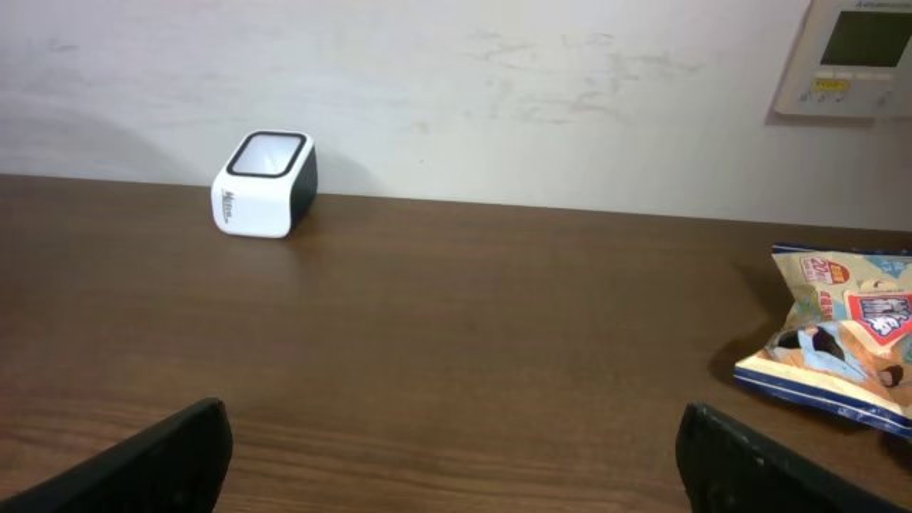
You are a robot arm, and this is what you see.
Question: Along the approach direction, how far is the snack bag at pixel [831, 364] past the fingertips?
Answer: For the fingertips to be even with the snack bag at pixel [831, 364], the arm must advance 0.195 m.

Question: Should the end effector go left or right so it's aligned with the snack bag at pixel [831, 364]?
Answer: Relative to the end effector, the snack bag at pixel [831, 364] falls on the right.

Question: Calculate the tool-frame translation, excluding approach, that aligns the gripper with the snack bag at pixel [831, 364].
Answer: The sideways and vertical offset from the gripper's axis to the snack bag at pixel [831, 364] is 0.269 m right and 0.135 m down.

